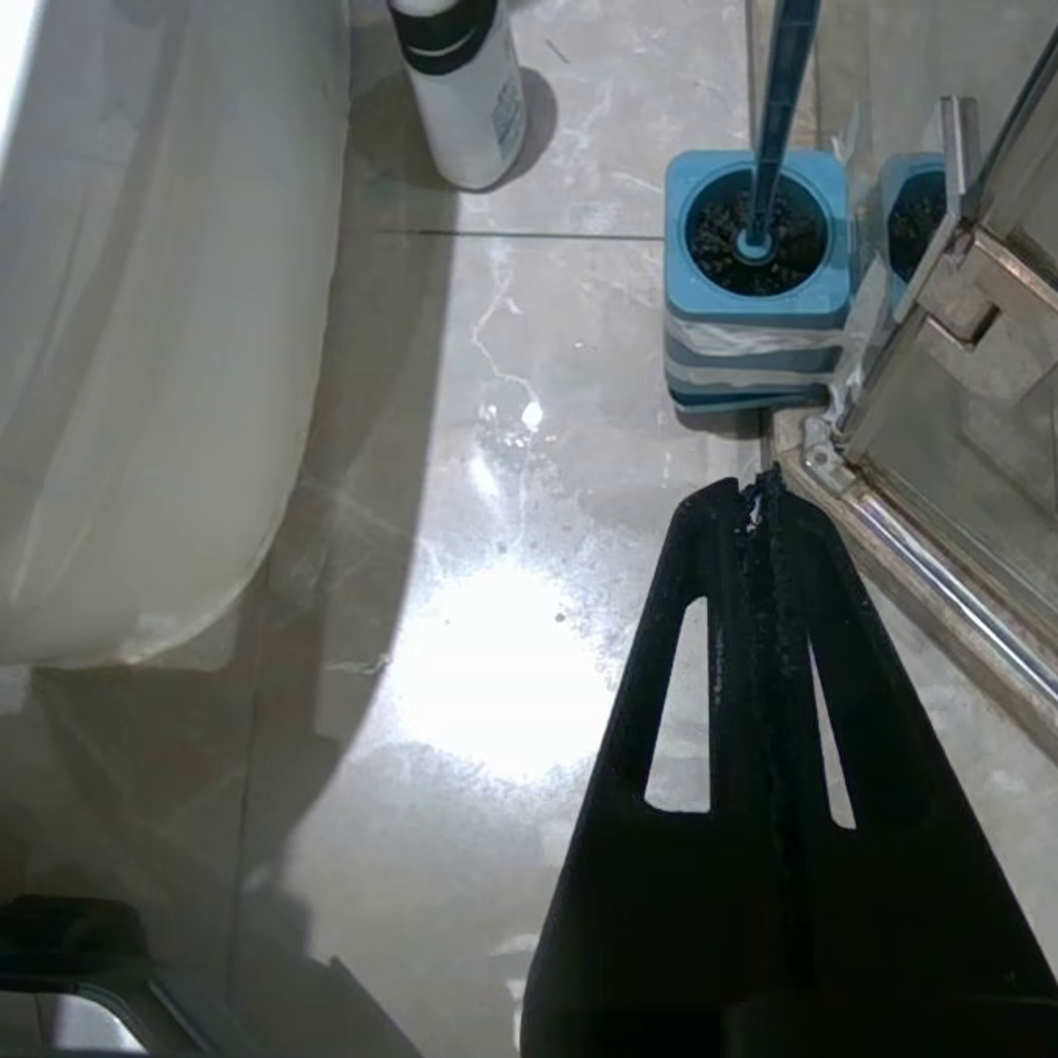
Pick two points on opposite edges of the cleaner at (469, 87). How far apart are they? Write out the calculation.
Physical span ≈ 6.4 cm
Edges: (416, 101), (520, 75)
Span in the image = √((520 - 416)² + (101 - 75)²) = 107 px
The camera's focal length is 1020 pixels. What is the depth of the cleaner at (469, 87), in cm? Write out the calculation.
Distance = focal length × physical span / span in the image = 1020 × 6.4 / 107 = 61.0 cm
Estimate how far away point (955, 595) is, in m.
0.577
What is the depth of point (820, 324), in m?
0.515
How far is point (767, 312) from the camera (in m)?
0.509
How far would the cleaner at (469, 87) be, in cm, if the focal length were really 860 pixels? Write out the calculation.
Distance = focal length × physical span / span in the image = 860 × 6.4 / 107 = 51.4 cm
